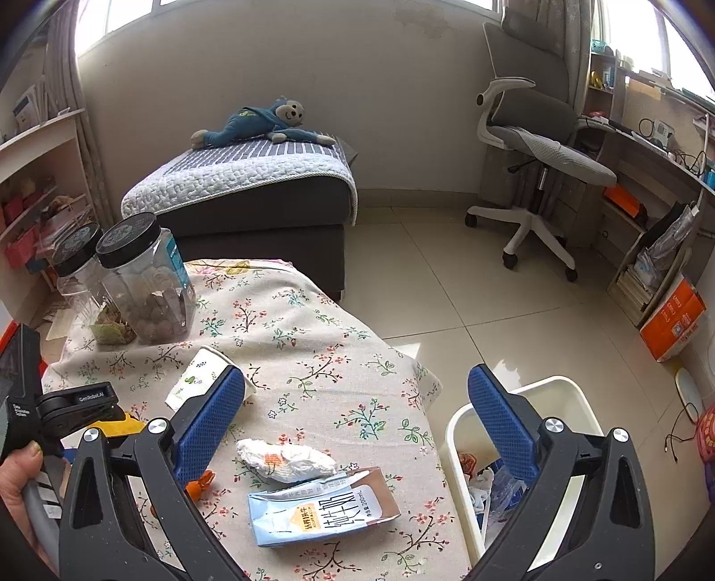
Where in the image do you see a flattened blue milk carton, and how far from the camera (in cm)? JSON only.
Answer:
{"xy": [322, 510], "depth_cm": 16.8}

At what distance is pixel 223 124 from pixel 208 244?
2.192 feet

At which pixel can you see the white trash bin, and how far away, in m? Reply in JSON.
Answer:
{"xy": [577, 402], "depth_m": 0.263}

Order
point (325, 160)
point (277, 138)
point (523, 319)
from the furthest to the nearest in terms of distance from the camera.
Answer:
point (523, 319)
point (277, 138)
point (325, 160)

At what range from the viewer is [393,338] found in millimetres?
676

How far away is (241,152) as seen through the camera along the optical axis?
0.58 metres

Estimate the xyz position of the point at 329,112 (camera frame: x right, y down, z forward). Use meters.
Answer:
(-0.114, -0.713, 0.926)

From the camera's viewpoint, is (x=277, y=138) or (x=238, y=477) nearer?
(x=238, y=477)

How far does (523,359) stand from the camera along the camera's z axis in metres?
0.62

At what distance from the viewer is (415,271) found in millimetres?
880

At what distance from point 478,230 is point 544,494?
1.23 m

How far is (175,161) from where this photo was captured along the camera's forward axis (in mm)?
592

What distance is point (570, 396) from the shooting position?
275 millimetres

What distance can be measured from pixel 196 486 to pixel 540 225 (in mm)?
1290

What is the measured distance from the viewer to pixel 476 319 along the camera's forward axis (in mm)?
731

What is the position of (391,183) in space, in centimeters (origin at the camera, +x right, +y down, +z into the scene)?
(15.2, -49.2, 118.6)

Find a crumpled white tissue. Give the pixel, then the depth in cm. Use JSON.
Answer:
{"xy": [286, 458], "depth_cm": 19.8}

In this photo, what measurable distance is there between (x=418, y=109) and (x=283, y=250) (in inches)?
34.61

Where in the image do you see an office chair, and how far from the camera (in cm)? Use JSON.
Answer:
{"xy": [536, 148], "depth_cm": 64.6}

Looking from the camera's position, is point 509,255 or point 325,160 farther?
point 509,255

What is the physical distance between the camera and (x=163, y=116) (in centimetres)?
74.4

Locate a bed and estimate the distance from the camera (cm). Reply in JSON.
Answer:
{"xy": [250, 179], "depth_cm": 48.0}
